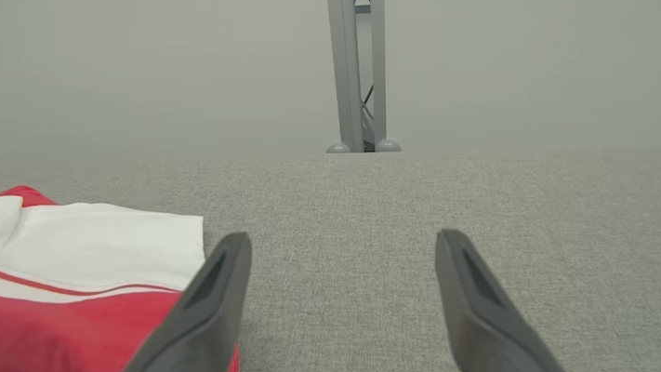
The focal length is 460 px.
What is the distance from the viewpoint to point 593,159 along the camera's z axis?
37.2 cm

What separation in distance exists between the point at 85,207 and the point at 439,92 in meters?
0.511

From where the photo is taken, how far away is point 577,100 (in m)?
0.632

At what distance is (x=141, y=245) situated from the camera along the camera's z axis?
25.2 centimetres

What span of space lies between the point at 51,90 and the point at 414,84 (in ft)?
1.780

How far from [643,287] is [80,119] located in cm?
75.0

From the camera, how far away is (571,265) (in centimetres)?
25.6

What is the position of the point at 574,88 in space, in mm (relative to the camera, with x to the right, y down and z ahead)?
(335, -134, 626)

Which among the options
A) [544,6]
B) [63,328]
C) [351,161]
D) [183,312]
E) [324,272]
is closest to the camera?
[183,312]

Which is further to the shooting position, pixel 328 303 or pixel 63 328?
pixel 328 303

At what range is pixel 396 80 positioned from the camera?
66.1 centimetres

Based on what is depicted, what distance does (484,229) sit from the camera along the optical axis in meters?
0.291

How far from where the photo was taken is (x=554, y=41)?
60.1 centimetres

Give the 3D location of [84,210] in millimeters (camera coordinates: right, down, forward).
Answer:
(-145, 14, 270)

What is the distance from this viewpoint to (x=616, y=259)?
10.17 inches

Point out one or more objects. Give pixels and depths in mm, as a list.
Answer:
- grey post (350, 19): 626 mm

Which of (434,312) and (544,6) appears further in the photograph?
(544,6)

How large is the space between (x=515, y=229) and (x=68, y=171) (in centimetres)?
38.6
